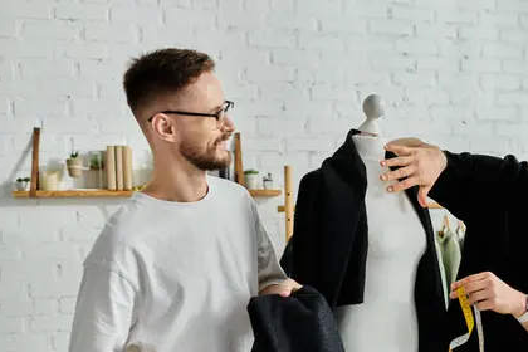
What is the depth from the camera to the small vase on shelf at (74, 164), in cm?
376.4
